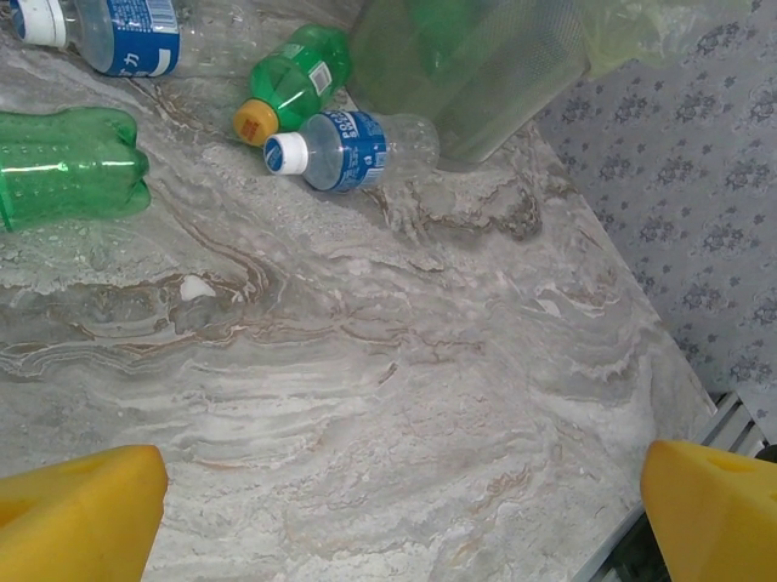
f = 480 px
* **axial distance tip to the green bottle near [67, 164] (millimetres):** 174
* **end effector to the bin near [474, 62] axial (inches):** 15.4
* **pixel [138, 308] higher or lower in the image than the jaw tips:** higher
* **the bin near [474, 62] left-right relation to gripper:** right
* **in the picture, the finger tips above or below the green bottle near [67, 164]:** below
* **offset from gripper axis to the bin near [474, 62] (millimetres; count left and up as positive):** (-64, 74)
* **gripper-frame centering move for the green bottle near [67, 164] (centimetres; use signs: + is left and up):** (17.0, 2.7)
